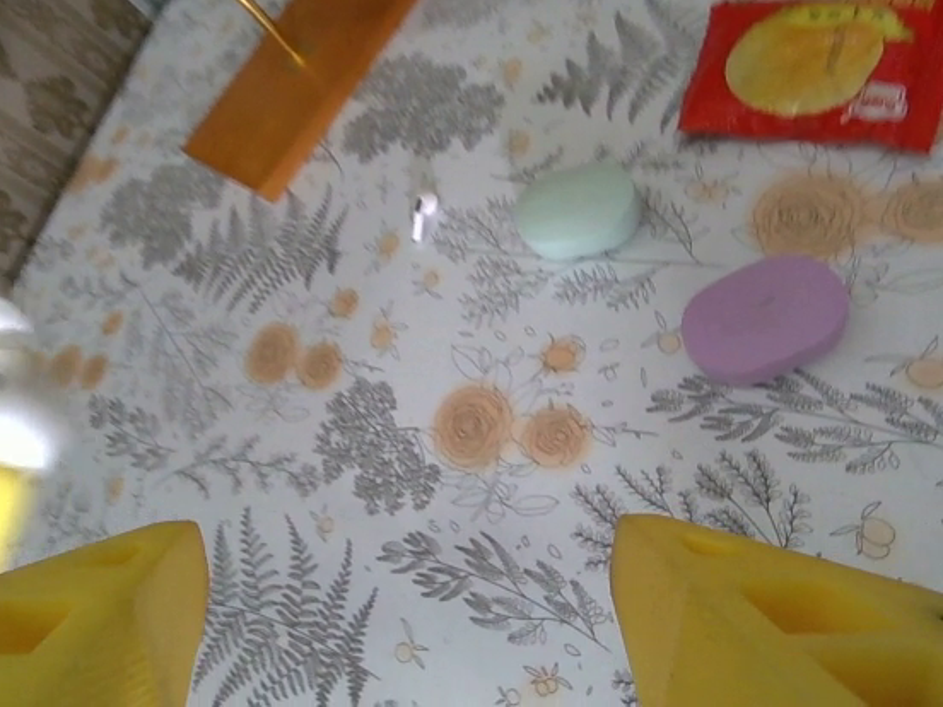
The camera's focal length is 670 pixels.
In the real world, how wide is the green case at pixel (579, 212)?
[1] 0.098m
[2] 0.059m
[2] 0.059m
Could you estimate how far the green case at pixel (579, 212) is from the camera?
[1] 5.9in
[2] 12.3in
[2] 12.3in
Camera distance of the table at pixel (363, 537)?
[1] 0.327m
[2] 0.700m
[1] 0.327m
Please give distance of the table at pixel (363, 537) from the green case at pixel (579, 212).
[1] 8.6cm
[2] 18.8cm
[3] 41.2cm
[2] 18.8cm
